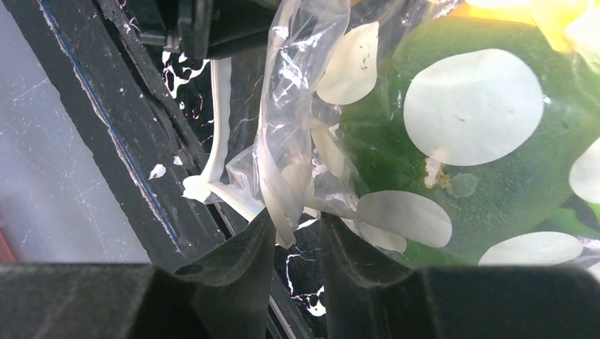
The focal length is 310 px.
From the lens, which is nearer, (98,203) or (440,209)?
(440,209)

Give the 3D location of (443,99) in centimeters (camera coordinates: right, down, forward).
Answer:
(4.6, -2.4, 9.9)

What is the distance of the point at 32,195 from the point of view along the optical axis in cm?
45.0

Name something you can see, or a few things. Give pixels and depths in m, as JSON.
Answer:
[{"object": "fake food", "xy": [495, 190], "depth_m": 0.100}]

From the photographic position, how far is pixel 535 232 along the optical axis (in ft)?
0.33

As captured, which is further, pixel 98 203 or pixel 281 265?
pixel 98 203

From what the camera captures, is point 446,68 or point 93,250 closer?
point 446,68

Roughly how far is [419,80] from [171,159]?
26.4 cm

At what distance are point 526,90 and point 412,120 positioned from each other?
3.3cm

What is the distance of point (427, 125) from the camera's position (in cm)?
10.2

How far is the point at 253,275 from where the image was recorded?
0.08 m

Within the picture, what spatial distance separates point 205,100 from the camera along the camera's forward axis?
0.26 m

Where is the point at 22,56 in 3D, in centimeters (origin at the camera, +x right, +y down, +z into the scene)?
(-34.1, -14.4, 37.3)

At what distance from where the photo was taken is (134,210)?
34.3cm

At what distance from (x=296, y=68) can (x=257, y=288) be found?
71 mm

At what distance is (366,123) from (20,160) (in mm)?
543

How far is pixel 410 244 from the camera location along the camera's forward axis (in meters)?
0.12

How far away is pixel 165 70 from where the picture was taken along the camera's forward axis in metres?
0.28
